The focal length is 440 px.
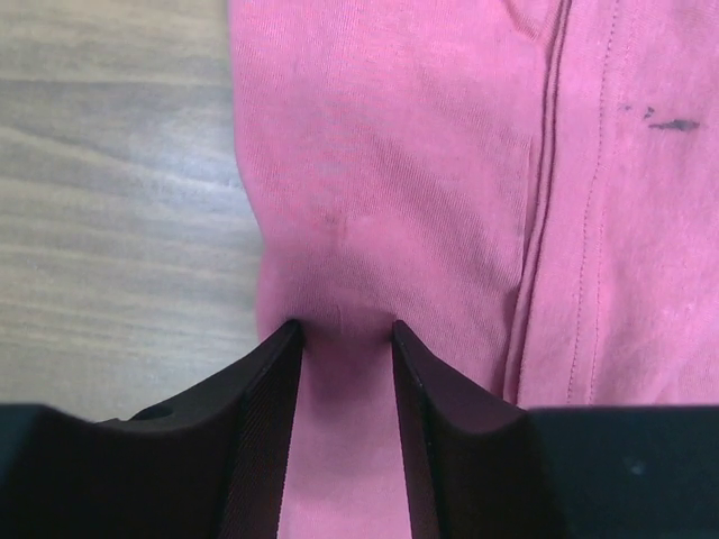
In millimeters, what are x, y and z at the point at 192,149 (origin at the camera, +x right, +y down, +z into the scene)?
(-54, -40, 139)

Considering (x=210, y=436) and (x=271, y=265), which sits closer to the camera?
(x=210, y=436)

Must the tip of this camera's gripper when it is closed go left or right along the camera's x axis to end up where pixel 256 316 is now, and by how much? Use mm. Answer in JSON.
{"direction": "left", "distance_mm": 31}

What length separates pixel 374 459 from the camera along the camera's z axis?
160 mm

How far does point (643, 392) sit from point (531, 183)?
82 millimetres

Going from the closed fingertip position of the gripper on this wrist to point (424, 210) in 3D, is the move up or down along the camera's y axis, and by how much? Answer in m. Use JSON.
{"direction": "up", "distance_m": 0.037}

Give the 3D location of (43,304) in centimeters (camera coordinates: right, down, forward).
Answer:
(-10.9, 1.0, 14.8)

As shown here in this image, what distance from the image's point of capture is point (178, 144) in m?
0.139

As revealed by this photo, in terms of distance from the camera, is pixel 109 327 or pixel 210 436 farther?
pixel 109 327

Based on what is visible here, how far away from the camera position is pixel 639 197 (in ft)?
0.464

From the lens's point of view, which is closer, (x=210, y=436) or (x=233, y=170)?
(x=210, y=436)

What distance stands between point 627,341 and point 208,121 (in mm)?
157

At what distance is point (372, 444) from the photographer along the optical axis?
0.159m

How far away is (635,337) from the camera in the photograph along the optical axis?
148 mm

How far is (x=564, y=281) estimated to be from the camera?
5.69 inches

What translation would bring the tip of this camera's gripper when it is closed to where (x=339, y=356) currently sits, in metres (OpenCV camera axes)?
(-0.002, 0.011, 0.002)

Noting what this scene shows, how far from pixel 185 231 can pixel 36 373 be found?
0.076 m

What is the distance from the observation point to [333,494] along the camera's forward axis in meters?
0.163

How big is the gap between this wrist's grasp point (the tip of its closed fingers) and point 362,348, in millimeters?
10

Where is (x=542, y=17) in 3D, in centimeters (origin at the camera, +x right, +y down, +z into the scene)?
(5.4, -7.7, 13.0)

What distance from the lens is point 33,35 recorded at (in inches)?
5.16

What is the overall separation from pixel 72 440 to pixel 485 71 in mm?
136

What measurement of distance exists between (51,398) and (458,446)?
16.5 centimetres

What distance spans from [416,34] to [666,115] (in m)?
0.082

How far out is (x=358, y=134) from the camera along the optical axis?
13.6 cm
